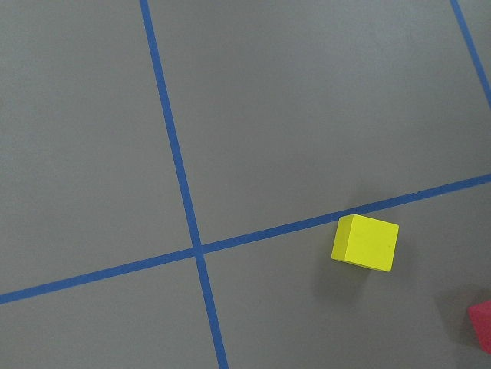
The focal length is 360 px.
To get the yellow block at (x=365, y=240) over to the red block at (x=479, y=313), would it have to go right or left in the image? Right.
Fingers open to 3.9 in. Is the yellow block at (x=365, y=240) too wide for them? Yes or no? No.
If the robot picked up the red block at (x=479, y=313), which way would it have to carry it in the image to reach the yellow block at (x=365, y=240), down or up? Up.
